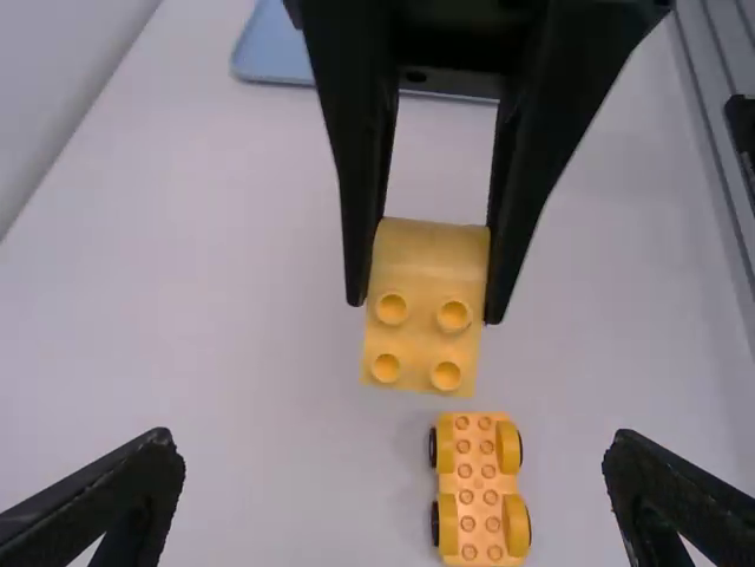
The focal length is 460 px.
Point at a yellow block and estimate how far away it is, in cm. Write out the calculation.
Location: (428, 277)
Edge pixels: (416, 390), (433, 222)
Size in pixels = √((433 − 416)² + (390 − 222)²) = 169 px
Real size ≈ 4.7 cm
Depth = focal length × real size ÷ size in pixels = 460 × 4.7 ÷ 169 = 12.8 cm
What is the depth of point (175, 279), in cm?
40.8
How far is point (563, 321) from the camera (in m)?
0.384
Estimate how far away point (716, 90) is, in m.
0.491
